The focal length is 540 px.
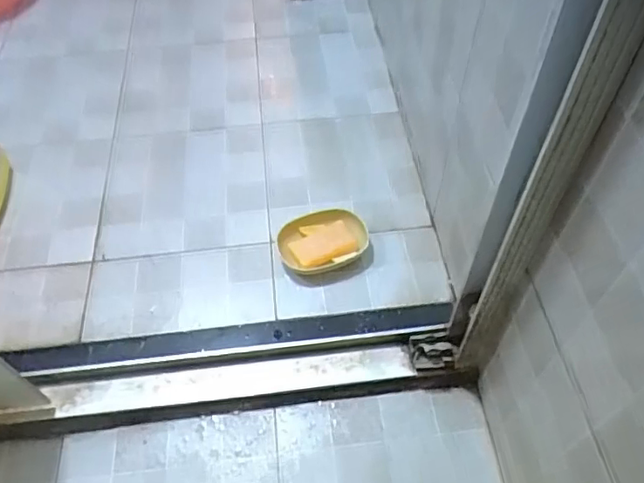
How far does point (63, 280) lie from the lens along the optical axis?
0.898m

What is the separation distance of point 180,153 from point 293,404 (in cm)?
58.3

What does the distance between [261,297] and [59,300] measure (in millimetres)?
322

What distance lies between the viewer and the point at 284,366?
2.616 feet

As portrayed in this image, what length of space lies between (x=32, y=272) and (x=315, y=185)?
574mm

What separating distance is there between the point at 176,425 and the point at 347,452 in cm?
24.4

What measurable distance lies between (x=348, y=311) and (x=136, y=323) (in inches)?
12.96

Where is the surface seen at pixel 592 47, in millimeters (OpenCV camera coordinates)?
(179, -128, 359)

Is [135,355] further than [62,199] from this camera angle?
No

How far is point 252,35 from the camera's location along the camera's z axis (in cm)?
129.2

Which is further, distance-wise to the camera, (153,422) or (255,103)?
(255,103)

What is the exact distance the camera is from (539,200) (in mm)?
496

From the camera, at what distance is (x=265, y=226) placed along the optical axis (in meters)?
0.952

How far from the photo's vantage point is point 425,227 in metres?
0.934

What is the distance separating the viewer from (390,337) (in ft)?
2.595

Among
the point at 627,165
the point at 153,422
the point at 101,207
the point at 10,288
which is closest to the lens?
the point at 627,165

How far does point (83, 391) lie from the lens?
77.4cm

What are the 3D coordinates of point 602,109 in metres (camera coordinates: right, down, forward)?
(0.211, -0.099, 0.408)

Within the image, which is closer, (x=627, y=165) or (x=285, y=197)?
(x=627, y=165)

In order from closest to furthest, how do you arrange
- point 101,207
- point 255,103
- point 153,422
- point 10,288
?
point 153,422, point 10,288, point 101,207, point 255,103

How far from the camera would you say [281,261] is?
889 mm

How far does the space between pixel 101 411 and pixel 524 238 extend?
0.605 metres

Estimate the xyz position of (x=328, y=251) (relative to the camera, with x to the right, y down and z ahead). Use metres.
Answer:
(0.011, 0.016, 0.889)
